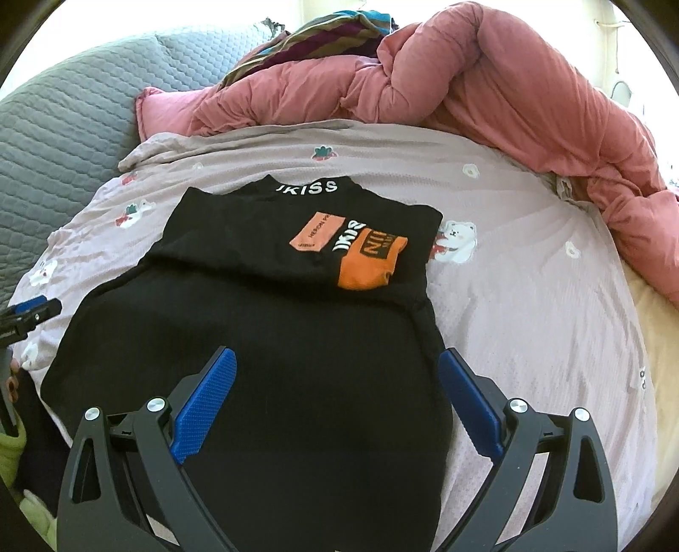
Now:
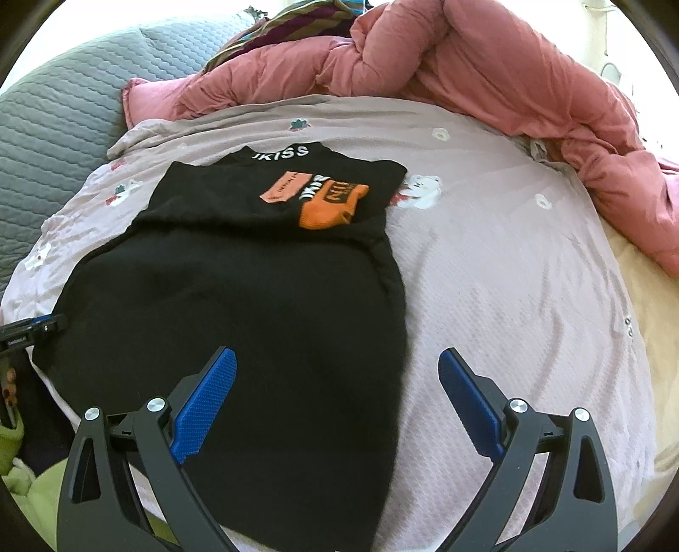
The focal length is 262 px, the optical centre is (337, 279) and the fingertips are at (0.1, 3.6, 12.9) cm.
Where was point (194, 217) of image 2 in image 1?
[215, 262]
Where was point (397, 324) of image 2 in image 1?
[439, 403]
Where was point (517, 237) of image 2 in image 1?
[549, 295]
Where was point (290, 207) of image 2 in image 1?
[324, 260]
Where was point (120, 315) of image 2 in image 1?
[137, 370]
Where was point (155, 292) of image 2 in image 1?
[175, 350]
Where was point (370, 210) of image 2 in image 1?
[410, 268]
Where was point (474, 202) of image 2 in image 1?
[508, 254]
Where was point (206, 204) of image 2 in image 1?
[227, 245]
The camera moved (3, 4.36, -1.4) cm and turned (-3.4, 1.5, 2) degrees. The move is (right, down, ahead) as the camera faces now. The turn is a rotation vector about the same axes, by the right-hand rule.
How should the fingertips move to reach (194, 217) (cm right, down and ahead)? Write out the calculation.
Match in image 1: (215, 262)
Lens distortion: too large to triangulate
Depth ≈ 26.9 cm
Right of the camera ≈ -16.8 cm
Down from the camera ≈ -7.2 cm
Offset = (right, down, depth) - fingertips = (-16.8, -7.2, 26.9) - (0.1, 3.6, 12.9) = (-16.9, -10.8, 14.0) cm
If I closed now, would that point be between the fingertips? no
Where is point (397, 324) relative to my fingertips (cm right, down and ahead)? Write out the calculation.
Match in image 1: (439, 403)
Lens distortion: too large to triangulate
Depth ≈ 17.5 cm
Right of the camera = (x - centre x) · depth / focal length = (397 - 337) · 17.5 / 262 = 4.0 cm
Down from the camera = (y - centre y) · depth / focal length = (324 - 279) · 17.5 / 262 = 3.0 cm
Offset = (right, down, depth) - fingertips = (4.0, 3.0, 17.5) - (0.1, 3.6, 12.9) = (3.9, -0.6, 4.6) cm
If I closed now, would that point be between the fingertips? no
